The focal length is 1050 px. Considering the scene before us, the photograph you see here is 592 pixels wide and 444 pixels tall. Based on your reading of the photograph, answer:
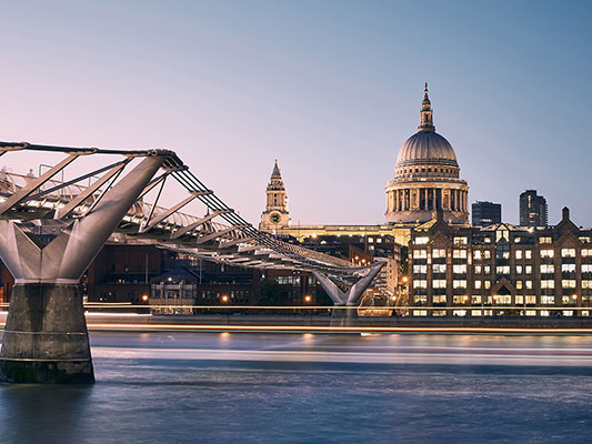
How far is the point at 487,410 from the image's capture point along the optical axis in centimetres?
4421

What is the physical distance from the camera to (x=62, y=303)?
4319 cm

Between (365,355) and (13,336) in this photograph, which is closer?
(13,336)

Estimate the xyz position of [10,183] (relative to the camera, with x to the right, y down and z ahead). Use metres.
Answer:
(-11.12, -1.49, 40.92)

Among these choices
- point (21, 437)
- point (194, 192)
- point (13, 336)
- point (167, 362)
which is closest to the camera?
point (21, 437)

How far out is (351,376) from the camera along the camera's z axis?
59273mm

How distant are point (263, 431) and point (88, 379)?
36.5 ft

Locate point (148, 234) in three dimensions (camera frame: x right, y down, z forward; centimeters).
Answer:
(-772, 67, 5492)

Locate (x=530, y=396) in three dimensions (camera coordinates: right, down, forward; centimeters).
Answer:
(1105, 825, 4970)

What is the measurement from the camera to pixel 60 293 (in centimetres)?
4325

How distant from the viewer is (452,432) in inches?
1484

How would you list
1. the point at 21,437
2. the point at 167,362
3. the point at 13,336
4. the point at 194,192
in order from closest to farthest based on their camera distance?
the point at 21,437, the point at 13,336, the point at 194,192, the point at 167,362

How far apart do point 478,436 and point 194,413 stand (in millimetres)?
11501

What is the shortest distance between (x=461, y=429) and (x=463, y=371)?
25111 mm

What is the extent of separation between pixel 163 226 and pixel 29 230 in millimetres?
12032

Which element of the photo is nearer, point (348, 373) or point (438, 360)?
point (348, 373)

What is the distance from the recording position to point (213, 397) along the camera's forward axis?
155ft

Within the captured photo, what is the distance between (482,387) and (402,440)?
18327mm

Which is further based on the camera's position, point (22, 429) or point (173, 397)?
point (173, 397)

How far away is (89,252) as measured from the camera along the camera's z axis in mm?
43505

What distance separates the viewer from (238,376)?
58511 mm

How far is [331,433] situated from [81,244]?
13.3 m

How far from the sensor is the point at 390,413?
142 ft
